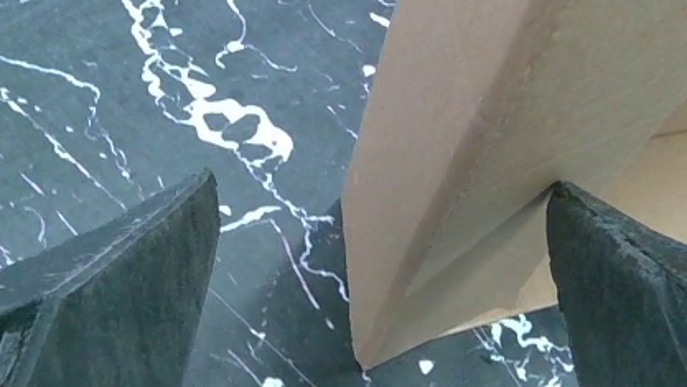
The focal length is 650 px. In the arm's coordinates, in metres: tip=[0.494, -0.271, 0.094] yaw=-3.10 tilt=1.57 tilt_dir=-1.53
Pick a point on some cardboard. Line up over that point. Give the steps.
Cardboard: at (659, 10)
Where the gripper would land: (331, 327)
Error right in the picture ≈ 0.031 m
Error up in the picture ≈ -0.006 m (as if seen from straight overhead; perspective puts the point's pixel above the landing spot)
Picture right, in the arm's axes = (cos(yaw), sin(yaw)) = (cos(-3.10), sin(-3.10)) = (-0.999, -0.042)
Picture up, in the arm's axes = (-sin(yaw), cos(yaw)) = (0.042, -0.999)
Move = error right · picture right + error up · picture up = 0.031 · (-0.999, -0.042) + (-0.006) · (0.042, -0.999) = (-0.031, 0.005) m
Goal = tip + move = (0.494, -0.271) + (-0.031, 0.005) = (0.463, -0.266) m
Length of the move = √((-0.031)² + 0.005²) = 0.031 m
Lined up to begin with (within 0.02 m)? 0.031 ≥ 0.02, so no
